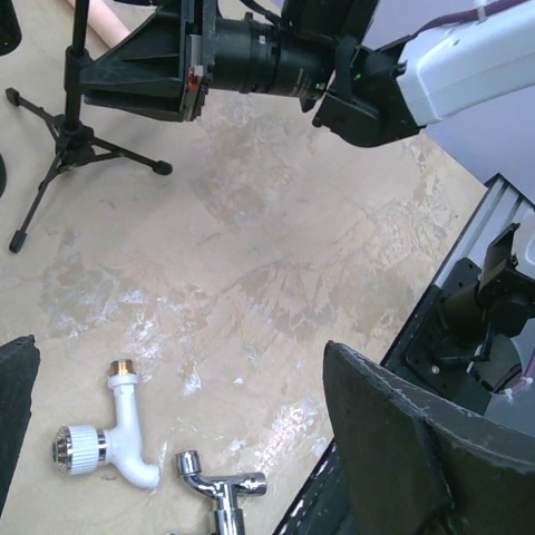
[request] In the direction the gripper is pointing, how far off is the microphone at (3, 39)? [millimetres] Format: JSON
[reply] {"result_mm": 261}
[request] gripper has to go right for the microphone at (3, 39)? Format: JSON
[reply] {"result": false}
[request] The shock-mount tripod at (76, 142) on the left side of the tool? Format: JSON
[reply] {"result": true}
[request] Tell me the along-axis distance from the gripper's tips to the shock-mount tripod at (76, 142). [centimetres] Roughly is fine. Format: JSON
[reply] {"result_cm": 32}
